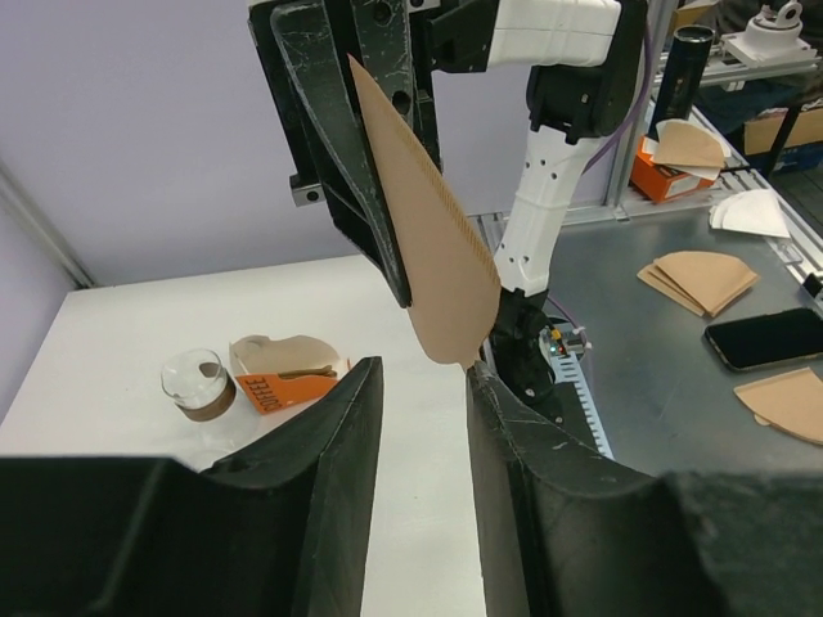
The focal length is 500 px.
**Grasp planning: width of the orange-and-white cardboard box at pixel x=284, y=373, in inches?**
approximately 3.6 in

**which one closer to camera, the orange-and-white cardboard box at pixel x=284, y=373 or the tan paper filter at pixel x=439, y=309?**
the tan paper filter

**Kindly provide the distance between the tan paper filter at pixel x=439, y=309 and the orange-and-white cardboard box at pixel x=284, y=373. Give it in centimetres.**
approximately 51.3 cm

